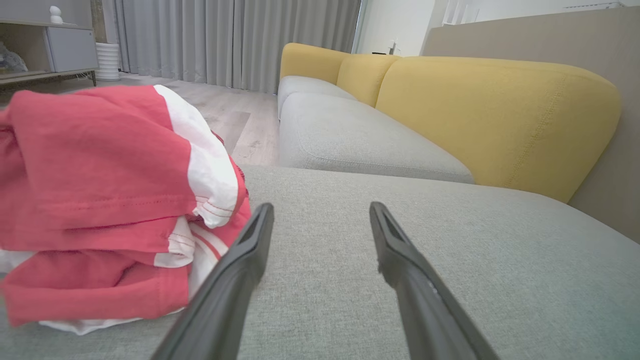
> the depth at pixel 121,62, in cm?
It's about 295 cm away.
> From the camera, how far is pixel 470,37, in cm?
The depth is 128 cm.
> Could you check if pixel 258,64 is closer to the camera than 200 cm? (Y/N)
N
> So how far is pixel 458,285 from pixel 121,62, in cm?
About 416 cm, straight-line.
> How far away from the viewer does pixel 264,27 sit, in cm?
It's about 304 cm away.
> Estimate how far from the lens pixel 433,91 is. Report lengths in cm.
Somewhere near 105 cm.
